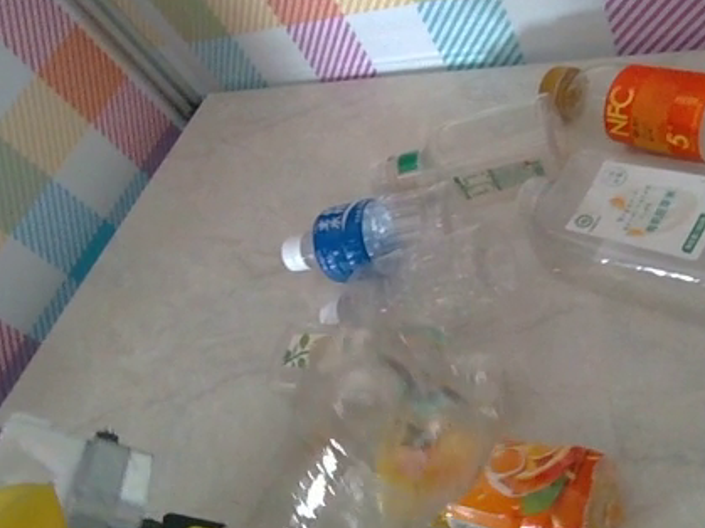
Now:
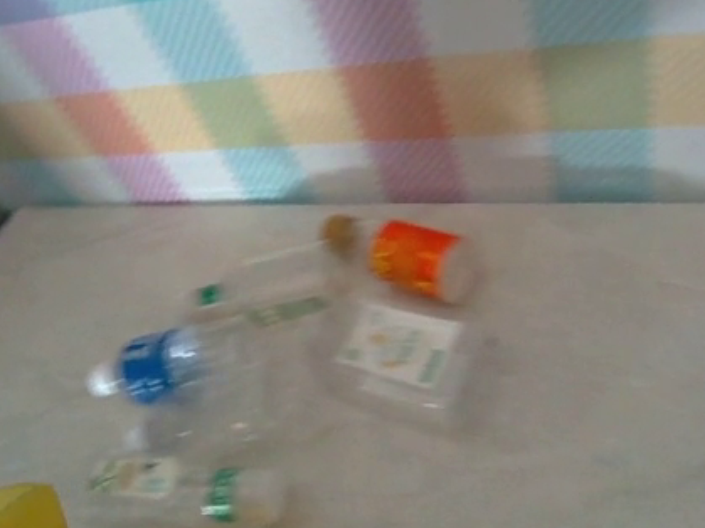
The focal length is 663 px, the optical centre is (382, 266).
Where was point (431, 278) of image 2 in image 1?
[689, 130]
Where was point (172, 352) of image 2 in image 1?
[369, 221]
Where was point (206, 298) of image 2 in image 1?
[404, 166]
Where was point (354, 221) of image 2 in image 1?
[579, 71]
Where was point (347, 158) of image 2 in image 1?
[569, 0]
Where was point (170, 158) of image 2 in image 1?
[359, 21]
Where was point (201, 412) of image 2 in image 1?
[399, 292]
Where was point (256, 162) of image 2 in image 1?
[458, 15]
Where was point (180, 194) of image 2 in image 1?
[369, 65]
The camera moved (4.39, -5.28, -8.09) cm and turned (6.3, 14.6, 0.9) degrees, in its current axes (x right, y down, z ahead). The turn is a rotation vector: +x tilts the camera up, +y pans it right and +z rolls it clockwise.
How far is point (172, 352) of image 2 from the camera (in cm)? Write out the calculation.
In image 1: (369, 221)
Lens distortion: small
Corrected for the turn = (369, 221) rotated by (-6.3, -14.6, -0.9) degrees = (195, 296)
Disparity in y = 296 − 352 = -56 px
Pixels from centre = 296 − 266 = 30 px
Depth = (focal length × move down − pixels from centre × move ahead) / disparity = (663 × (-5.28) − 30 × (-8.09)) / (-56) = (-3500.64 − (-242.7)) / (-56) = -3257.94 / (-56) = 58.2 cm
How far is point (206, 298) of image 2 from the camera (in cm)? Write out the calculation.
In image 1: (404, 166)
Lens distortion: small
Corrected for the turn = (404, 166) rotated by (-6.3, -14.6, -0.9) degrees = (232, 239)
Disparity in y = 239 − 298 = -59 px
Pixels from centre = 239 − 266 = -27 px
Depth = (focal length × move down − pixels from centre × move ahead) / disparity = (663 × (-5.28) − (-27) × (-8.09)) / (-59) = (-3500.64 − 218.43) / (-59) = -3719.07 / (-59) = 63.0 cm
